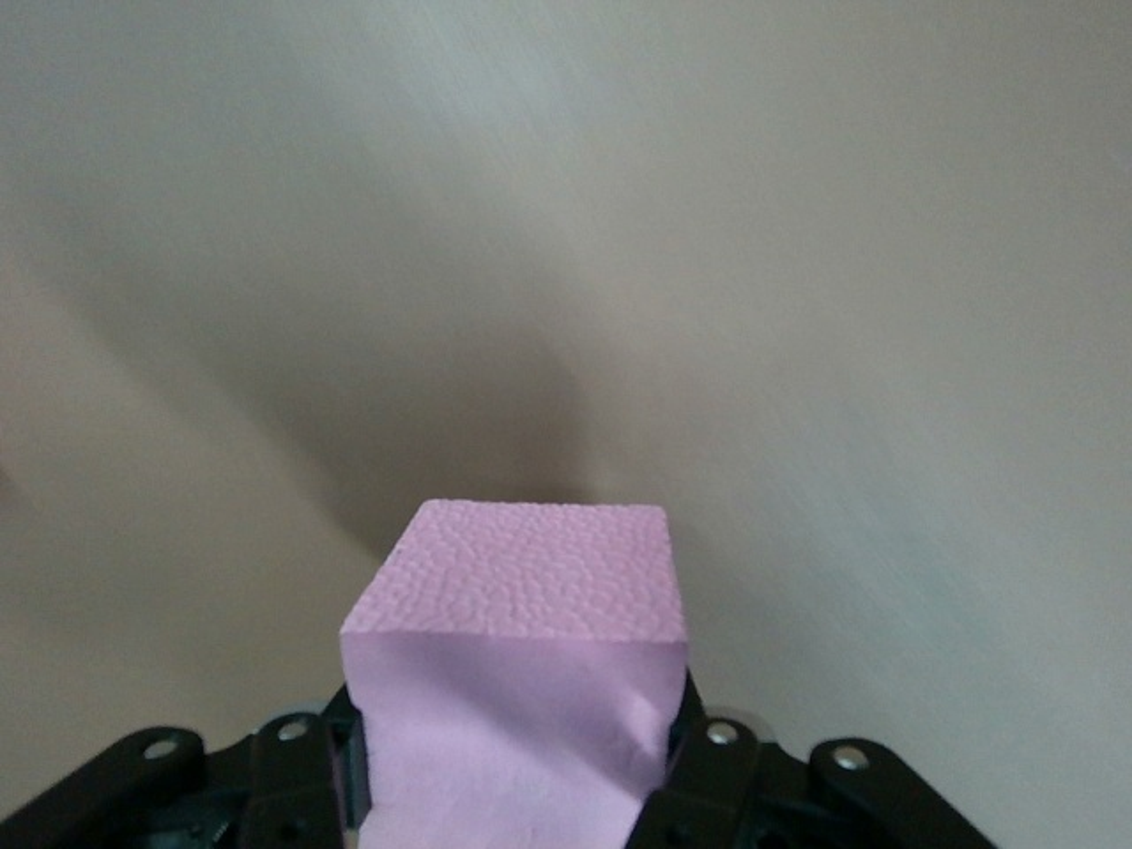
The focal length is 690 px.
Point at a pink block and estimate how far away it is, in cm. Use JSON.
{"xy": [517, 641], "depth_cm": 11.5}
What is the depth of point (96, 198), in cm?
19.8
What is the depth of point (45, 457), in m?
0.221
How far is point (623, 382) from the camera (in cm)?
20.5
